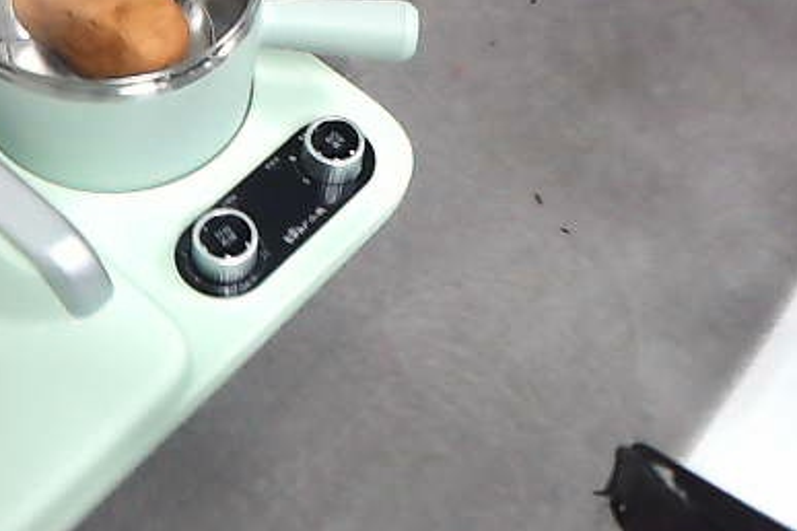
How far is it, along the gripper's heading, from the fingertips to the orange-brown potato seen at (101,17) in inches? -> Looks like 13.7 in.
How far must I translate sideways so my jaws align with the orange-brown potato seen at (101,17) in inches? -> 3.6 in to the left, more or less.
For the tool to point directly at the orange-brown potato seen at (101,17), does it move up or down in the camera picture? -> In the picture, up.
